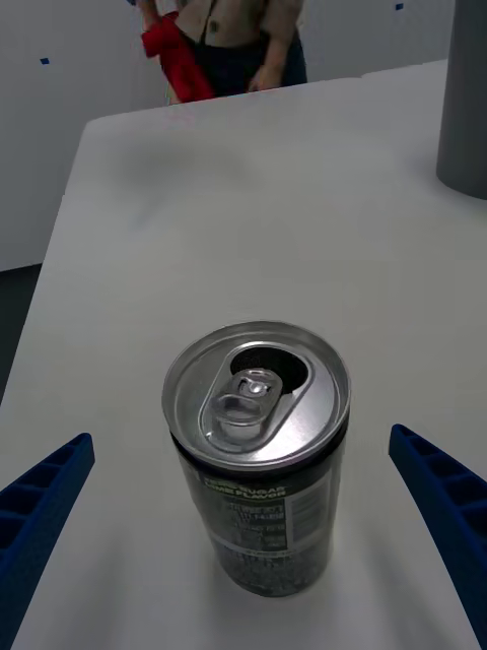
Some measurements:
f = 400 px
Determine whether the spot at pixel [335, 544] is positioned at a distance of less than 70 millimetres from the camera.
no
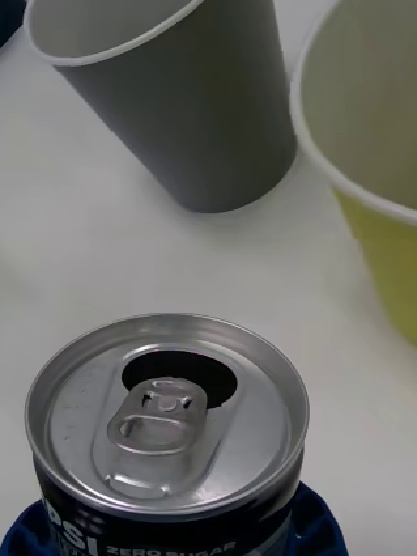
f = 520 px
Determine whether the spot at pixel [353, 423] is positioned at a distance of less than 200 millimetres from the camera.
no
